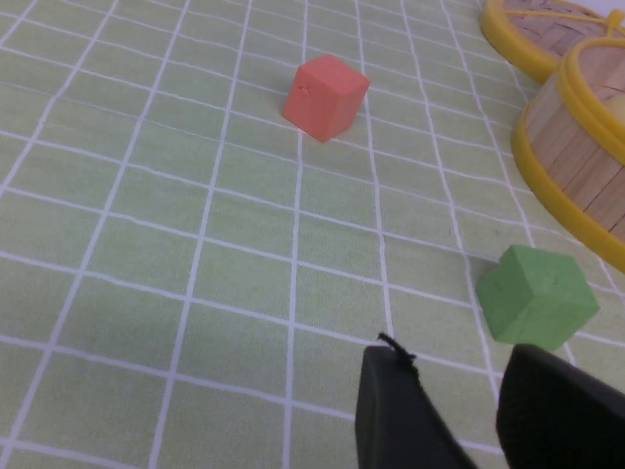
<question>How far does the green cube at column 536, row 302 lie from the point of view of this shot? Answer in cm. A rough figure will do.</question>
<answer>27 cm.</answer>
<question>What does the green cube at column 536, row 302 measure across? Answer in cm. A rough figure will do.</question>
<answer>It measures about 5 cm.</answer>
